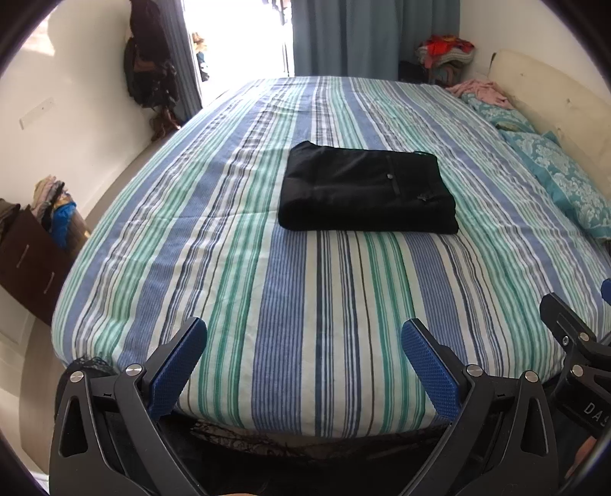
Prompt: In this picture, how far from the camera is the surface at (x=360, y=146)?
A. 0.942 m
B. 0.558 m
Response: B

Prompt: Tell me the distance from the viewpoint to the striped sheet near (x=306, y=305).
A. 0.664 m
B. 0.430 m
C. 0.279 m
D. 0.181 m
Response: C

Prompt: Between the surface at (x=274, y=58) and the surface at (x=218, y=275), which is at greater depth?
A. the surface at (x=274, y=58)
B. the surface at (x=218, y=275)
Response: A

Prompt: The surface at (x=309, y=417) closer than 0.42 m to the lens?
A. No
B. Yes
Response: B

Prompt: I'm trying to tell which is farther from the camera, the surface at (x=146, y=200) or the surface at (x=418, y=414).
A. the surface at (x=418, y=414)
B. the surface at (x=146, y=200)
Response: B

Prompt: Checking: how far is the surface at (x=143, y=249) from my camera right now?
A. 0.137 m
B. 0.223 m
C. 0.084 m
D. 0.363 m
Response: D

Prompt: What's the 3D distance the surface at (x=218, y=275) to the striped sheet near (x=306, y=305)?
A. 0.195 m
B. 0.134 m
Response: B

